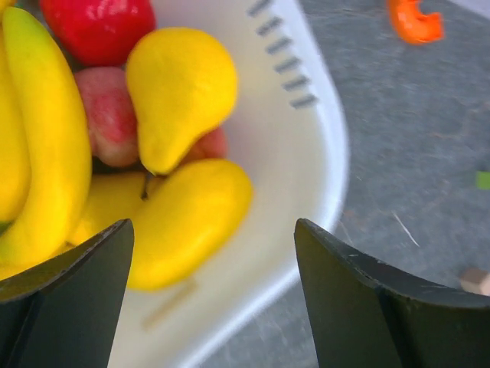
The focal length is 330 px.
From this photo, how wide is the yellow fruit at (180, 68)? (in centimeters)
6.6
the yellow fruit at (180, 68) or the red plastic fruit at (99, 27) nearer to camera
yellow fruit
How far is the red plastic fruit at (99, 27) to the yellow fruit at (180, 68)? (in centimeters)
7.4
